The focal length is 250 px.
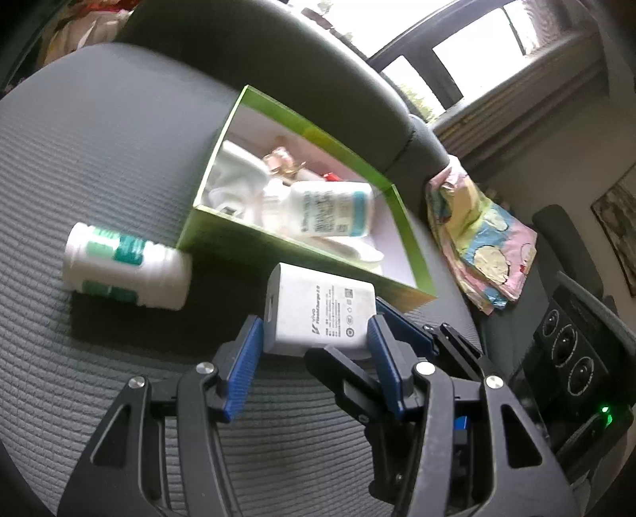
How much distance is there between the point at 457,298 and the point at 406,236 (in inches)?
17.35

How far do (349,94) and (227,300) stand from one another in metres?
0.510

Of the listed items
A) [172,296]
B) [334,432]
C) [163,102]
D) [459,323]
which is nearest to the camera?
[172,296]

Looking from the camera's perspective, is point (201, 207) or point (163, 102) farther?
point (163, 102)

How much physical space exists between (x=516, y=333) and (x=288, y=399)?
0.902 meters

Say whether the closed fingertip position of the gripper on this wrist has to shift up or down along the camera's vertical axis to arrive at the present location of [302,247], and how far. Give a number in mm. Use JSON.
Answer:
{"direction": "up", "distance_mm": 42}

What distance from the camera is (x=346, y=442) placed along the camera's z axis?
16.8 centimetres

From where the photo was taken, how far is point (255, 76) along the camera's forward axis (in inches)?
14.95

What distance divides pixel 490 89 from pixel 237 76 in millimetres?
1167

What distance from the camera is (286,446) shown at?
0.137 m

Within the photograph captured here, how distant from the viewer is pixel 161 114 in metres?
0.203

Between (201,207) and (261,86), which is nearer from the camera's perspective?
(201,207)

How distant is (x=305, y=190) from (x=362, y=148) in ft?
1.407

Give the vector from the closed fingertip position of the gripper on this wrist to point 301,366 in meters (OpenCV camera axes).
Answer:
(-0.014, 0.052, 0.054)

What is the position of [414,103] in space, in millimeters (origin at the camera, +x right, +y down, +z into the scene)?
(572, -928, 1157)

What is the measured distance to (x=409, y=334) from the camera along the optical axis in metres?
0.145

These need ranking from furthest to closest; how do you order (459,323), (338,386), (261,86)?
(459,323) > (261,86) > (338,386)

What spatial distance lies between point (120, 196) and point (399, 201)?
1.188 feet

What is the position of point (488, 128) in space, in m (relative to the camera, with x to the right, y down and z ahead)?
(0.910, -0.700, 0.930)

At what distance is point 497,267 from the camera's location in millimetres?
726

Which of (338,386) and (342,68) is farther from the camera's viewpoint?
(342,68)

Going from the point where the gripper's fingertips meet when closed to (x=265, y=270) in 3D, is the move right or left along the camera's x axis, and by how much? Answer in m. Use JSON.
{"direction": "left", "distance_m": 0.038}

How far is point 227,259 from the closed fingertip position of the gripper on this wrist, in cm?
7.4

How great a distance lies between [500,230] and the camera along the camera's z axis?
29.87 inches

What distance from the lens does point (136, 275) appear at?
10.4 centimetres

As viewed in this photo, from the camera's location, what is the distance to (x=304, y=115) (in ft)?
1.535

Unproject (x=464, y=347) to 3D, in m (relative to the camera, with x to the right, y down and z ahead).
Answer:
(0.106, 0.064, 0.148)
